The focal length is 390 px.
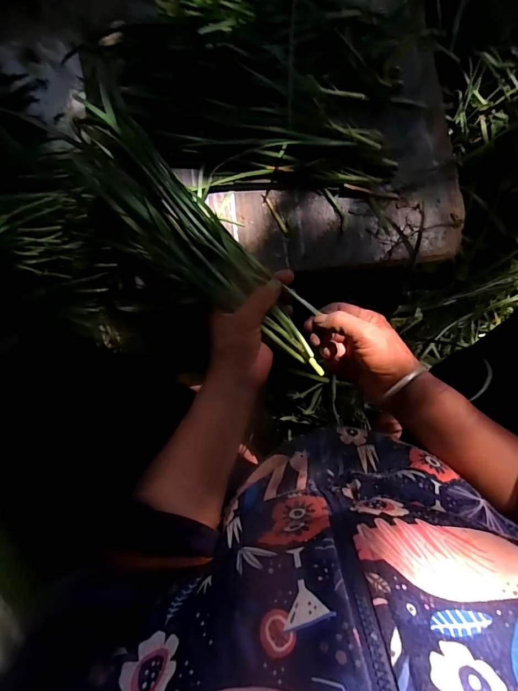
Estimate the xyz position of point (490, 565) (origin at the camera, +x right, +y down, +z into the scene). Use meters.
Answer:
(0.103, 0.097, 0.173)

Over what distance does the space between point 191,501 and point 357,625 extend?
19.1cm

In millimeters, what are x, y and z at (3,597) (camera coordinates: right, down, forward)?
(-368, 362, 564)

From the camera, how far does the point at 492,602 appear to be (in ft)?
0.54

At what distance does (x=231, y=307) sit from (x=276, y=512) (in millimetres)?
202

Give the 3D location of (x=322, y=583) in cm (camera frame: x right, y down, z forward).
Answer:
(2.9, 10.8, 17.7)

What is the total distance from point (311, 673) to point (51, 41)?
1.17 metres

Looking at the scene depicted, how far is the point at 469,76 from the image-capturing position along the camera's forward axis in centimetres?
61.7

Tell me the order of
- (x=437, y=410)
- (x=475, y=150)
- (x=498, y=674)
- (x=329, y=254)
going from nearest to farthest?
(x=498, y=674) < (x=437, y=410) < (x=329, y=254) < (x=475, y=150)

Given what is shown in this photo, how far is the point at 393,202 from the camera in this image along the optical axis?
0.48m

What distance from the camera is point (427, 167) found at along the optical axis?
488mm

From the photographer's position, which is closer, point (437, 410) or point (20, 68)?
point (437, 410)

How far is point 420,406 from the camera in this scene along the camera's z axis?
0.35 meters

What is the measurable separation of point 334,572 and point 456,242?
424 mm

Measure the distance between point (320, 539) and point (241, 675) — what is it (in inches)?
2.63

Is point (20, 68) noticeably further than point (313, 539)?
Yes

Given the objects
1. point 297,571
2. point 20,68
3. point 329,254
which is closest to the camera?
point 297,571

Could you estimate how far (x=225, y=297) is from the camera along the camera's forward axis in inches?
15.90

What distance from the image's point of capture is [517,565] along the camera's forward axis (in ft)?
0.56

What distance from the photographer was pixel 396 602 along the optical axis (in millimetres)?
163

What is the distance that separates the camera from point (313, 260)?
1.583 ft

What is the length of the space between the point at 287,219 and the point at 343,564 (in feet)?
1.31

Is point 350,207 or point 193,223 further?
point 350,207
